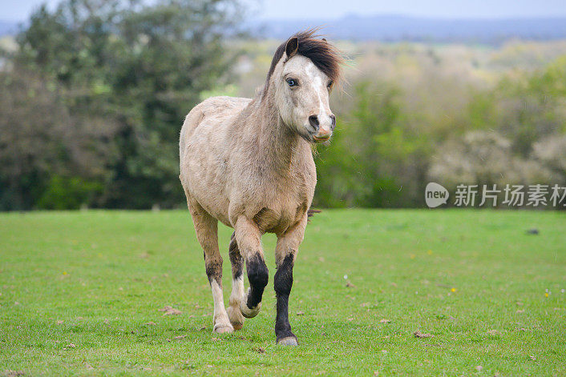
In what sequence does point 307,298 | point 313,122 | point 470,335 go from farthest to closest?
point 307,298, point 470,335, point 313,122

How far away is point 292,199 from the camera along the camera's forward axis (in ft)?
46.5

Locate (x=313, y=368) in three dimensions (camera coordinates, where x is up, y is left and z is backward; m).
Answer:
(-1.70, -0.28, -11.89)

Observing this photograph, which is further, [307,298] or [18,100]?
[18,100]

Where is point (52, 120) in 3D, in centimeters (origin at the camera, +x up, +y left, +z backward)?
(404, 1368, -7501)

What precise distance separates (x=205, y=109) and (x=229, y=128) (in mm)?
2932

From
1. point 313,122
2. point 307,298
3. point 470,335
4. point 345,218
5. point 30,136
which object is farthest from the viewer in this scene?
point 30,136

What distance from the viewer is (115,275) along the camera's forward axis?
2583cm

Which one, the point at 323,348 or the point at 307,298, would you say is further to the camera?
the point at 307,298

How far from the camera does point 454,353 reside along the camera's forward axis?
534 inches

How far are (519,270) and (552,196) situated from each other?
1945 inches

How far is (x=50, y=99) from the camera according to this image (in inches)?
2995

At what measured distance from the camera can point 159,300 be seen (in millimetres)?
20740

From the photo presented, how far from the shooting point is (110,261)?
3016 centimetres

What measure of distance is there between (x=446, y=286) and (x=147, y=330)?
10050mm

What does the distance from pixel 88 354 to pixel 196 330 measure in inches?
130

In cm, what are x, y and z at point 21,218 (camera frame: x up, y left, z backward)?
(-125, 1105, -5333)

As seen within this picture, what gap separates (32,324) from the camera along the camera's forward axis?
1646 cm

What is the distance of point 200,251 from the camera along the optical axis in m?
34.8

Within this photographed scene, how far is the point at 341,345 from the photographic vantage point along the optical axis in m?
14.2

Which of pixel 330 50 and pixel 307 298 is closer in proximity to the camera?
pixel 330 50

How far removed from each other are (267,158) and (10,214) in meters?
45.8

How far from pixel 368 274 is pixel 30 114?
50.0m
